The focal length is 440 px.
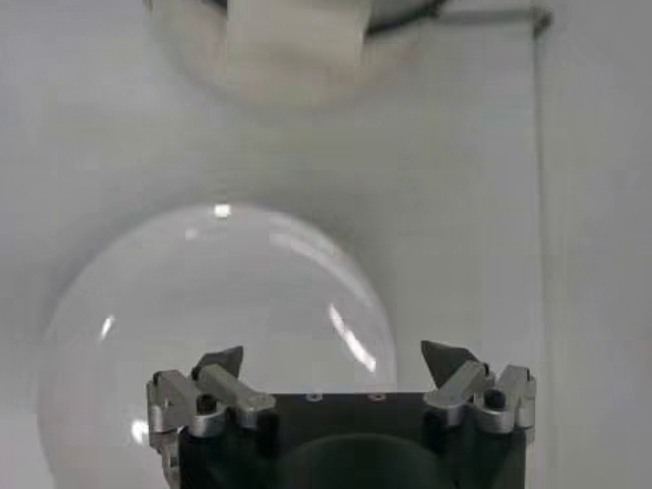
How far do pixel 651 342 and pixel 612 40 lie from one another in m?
0.285

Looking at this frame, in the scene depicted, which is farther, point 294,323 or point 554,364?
point 554,364

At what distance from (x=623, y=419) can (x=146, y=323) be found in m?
0.437

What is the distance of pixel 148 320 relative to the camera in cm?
38.6

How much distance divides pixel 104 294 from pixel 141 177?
11.3 cm

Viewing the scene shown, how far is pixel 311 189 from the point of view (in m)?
0.444

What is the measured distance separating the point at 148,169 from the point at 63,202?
80mm

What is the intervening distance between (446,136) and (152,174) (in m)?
0.311

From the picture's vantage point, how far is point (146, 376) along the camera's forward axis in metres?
0.381

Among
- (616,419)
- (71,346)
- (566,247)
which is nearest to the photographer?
(71,346)

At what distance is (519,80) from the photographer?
514mm

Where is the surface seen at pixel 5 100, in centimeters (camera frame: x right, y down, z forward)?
(-29.0, -13.0, 38.7)

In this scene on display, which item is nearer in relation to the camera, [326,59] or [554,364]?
[326,59]

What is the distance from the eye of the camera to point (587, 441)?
43.0 centimetres

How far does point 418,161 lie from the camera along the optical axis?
0.475 m

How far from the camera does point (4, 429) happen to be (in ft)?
1.165

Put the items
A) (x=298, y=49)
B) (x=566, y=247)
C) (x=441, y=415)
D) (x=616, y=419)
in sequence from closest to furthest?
(x=441, y=415)
(x=298, y=49)
(x=616, y=419)
(x=566, y=247)

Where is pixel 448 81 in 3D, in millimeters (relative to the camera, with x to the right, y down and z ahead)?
(136, -181, 493)

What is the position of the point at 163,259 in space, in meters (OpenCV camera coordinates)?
(-0.146, 0.014, 0.388)

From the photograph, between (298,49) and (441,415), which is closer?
(441,415)

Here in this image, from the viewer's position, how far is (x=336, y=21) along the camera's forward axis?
0.252 m

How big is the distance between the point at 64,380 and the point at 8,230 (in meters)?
0.141

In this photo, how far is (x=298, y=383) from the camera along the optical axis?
412 mm
